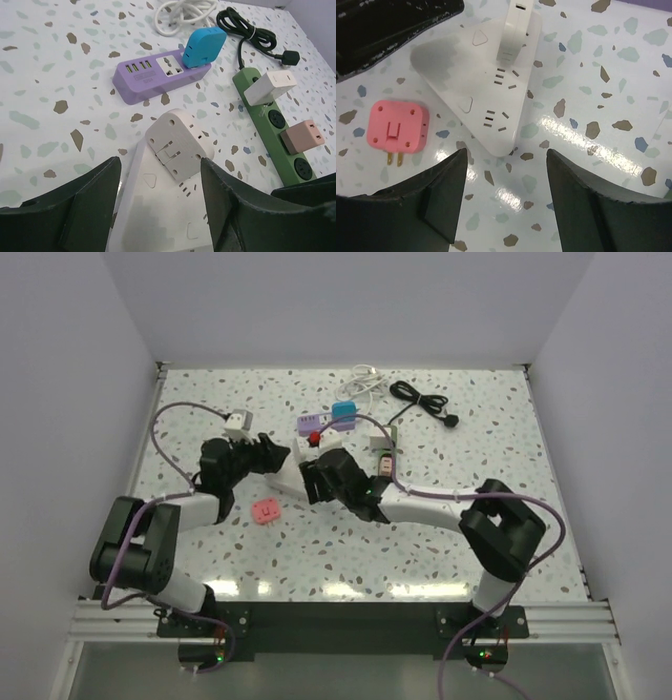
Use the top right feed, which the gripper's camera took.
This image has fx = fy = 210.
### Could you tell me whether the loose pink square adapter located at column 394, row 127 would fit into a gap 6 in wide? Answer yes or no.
Yes.

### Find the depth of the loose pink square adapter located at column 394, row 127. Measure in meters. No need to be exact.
0.23 m.

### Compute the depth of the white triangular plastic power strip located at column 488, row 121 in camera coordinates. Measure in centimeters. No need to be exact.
19 cm.

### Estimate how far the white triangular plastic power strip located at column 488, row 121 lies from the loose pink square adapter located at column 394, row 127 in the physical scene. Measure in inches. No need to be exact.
4 in.

